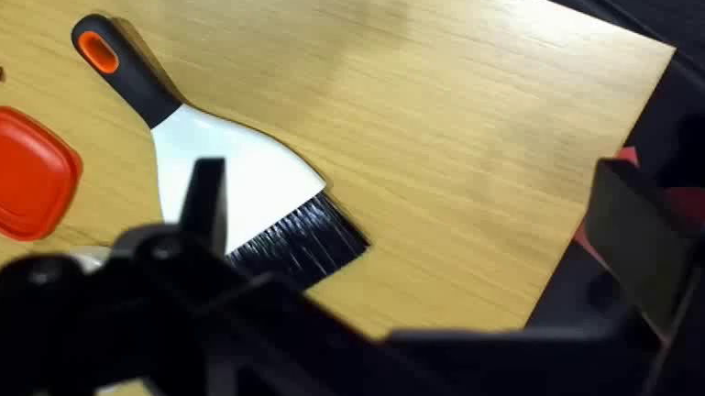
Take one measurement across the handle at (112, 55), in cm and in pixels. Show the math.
Physical span ≈ 10.2 cm
Edge pixels: (81, 20), (166, 118)
Apparent span = √((166 − 81)² + (118 − 20)²) = 130 px
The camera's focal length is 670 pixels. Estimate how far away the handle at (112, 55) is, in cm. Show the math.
Distance = focal length × physical span ÷ apparent span = 670 × 10.2 ÷ 130 = 52.6 cm
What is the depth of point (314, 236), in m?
0.561
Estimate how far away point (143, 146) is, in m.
0.583
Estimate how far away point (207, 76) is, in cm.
55.4
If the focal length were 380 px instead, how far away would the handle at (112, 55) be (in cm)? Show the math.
Distance = focal length × physical span ÷ apparent span = 380 × 10.2 ÷ 130 = 29.8 cm
